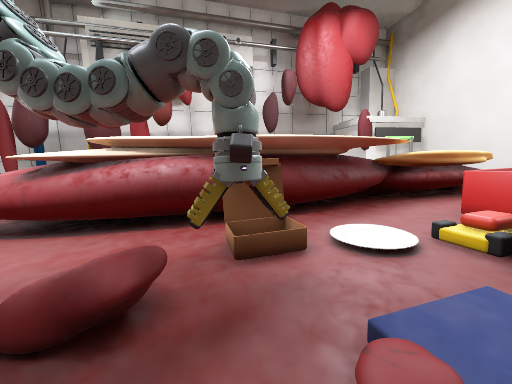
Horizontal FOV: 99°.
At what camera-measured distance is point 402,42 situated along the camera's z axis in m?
3.400

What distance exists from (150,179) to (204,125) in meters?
2.546

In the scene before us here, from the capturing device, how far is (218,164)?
0.962ft

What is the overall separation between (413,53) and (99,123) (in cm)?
435.9

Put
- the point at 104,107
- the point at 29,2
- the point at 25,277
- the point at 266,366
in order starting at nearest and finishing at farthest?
1. the point at 266,366
2. the point at 104,107
3. the point at 25,277
4. the point at 29,2

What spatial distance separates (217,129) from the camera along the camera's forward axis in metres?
0.293

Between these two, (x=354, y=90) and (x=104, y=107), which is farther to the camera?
(x=354, y=90)

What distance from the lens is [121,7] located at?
2.530 meters

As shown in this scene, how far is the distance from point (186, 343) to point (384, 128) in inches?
133.99

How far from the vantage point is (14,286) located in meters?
0.364

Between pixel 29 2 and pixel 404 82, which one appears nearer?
pixel 29 2

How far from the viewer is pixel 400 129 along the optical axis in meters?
3.013

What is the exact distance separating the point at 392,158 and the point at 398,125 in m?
2.608

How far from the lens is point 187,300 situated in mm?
306

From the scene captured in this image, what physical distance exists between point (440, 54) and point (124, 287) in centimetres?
419.6

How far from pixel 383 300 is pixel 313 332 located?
4.61 inches

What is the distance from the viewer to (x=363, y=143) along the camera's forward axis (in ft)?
3.046

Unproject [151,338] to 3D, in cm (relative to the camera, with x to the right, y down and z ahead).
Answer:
(-11.5, 16.1, 24.0)

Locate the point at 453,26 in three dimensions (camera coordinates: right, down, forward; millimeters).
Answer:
(2480, -2078, 2747)

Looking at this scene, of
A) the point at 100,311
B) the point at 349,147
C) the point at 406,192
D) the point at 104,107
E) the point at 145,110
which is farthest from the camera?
the point at 406,192

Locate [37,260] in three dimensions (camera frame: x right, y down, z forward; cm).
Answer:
(-46.9, 14.7, 47.0)

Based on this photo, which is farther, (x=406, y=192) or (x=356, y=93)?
(x=356, y=93)

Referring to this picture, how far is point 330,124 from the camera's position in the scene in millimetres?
3552
